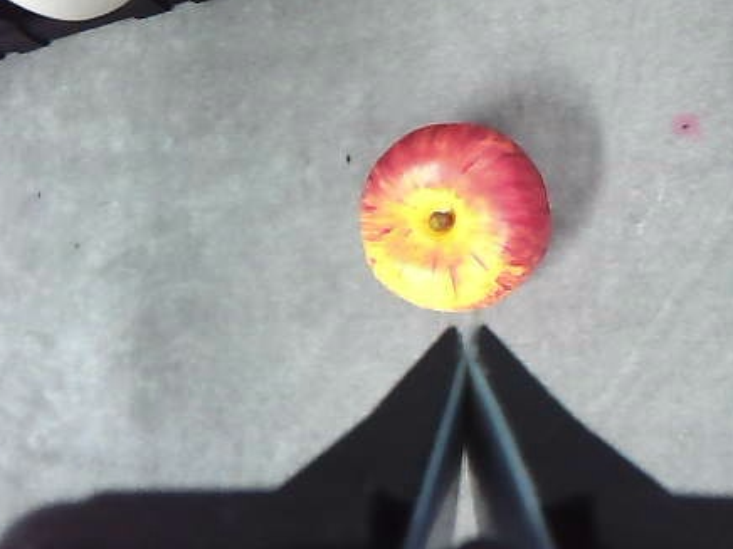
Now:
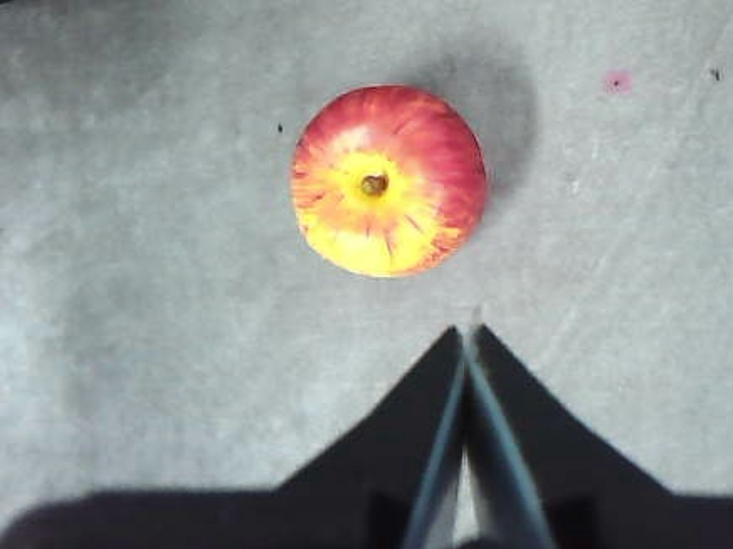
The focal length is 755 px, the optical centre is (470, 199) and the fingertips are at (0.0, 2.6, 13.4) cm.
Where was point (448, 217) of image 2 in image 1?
[513, 256]
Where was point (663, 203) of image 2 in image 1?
[730, 250]
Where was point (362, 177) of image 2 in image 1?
[430, 212]
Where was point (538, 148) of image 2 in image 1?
[603, 189]
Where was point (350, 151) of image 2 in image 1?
[419, 187]
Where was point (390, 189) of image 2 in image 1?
[457, 226]
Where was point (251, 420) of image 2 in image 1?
[308, 444]
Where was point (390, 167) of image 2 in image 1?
[458, 204]
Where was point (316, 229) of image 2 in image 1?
[383, 261]
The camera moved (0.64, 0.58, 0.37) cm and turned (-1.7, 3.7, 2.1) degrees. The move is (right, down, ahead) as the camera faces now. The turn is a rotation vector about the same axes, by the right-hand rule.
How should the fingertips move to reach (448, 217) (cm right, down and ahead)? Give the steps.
Match in image 1: (513, 256)
Lens distortion: small
Without the rotation = (513, 256) rotated by (1.7, -3.7, -2.1) degrees = (466, 233)
Shift in x = 466 - 448 = 18 px
Pixels from centre = 466 - 470 = -4 px
Depth = (focal length * move right - pixels from centre * move ahead) / shift = (755 * 0.64 - (-4) * 0.37) / 18 = (483.2 - (-1.48)) / 18 = 484.68 / 18 = 26.9 cm
Right of the camera = (x - centre x) * depth / focal length = (448 - 470) * 26.9 / 755 = -0.8 cm
Down from the camera = (y - centre y) * depth / focal length = (217 - 199) * 26.9 / 755 = 0.6 cm
From the fingertips = (right, down, depth) - fingertips = (-0.8, 0.6, 26.9) - (0.0, 2.6, 13.4) = (-0.8, -2.0, 13.5) cm
Between the fingers? no
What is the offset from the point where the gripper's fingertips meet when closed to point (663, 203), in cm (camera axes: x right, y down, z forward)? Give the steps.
Match in image 1: (730, 250)
Lens distortion: small, but there's too little parallax to triangulate reliably
Estimated depth ≈ 29.6 cm
Right of the camera = (x - centre x) * depth / focal length = (663 - 470) * 29.6 / 755 = 7.6 cm
Down from the camera = (y - centre y) * depth / focal length = (203 - 199) * 29.6 / 755 = 0.2 cm
From the fingertips = (right, down, depth) - fingertips = (7.6, 0.2, 29.6) - (0.0, 2.6, 13.4) = (7.6, -2.4, 16.2) cm
Between the fingers? no
